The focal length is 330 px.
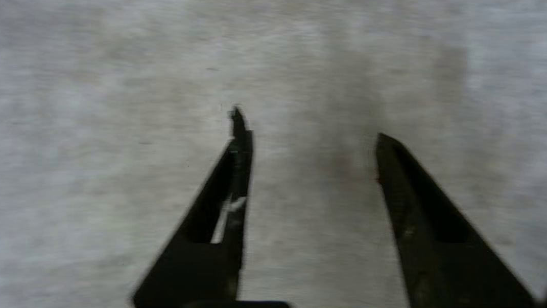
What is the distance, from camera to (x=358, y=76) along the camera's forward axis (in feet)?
0.91

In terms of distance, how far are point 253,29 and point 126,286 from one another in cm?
30.9

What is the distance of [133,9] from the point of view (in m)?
0.25

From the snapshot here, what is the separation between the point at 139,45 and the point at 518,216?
398 mm

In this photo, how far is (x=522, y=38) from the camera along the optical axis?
0.26 metres

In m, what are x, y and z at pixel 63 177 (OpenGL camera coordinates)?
(-0.193, -0.022, -0.315)

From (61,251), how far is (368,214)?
1.055 feet

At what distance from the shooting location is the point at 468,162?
1.022ft

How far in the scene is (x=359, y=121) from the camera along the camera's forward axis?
29.4cm

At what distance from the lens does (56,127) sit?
0.29 metres

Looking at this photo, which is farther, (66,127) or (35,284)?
(35,284)

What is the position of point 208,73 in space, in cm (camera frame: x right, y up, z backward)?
(-5.2, 6.5, -27.4)

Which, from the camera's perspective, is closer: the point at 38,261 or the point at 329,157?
the point at 329,157

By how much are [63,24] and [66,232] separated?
203mm

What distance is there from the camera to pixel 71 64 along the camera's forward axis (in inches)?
10.64

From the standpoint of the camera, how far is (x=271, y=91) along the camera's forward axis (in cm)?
28.2

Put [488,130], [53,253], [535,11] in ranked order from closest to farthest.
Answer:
[535,11] → [488,130] → [53,253]
